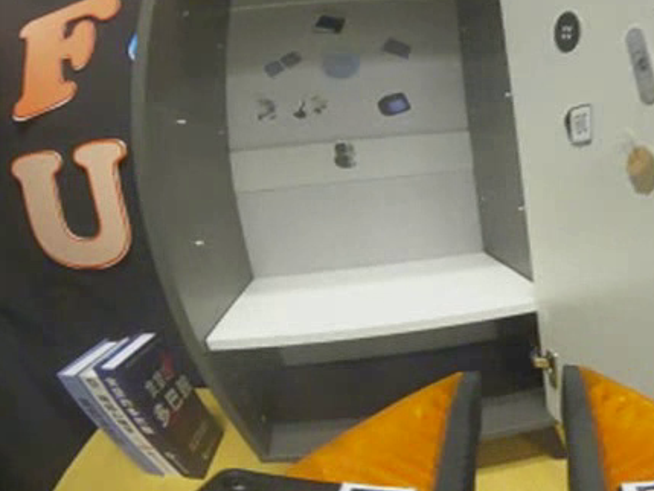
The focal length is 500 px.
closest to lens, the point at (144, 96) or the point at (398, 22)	the point at (144, 96)
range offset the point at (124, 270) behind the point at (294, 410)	21 centimetres
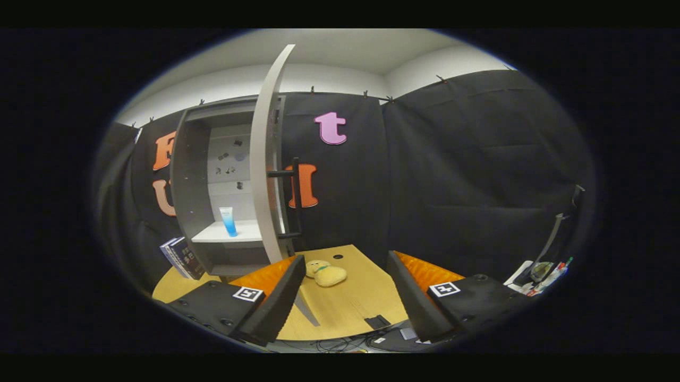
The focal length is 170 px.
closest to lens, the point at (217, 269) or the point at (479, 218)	the point at (217, 269)
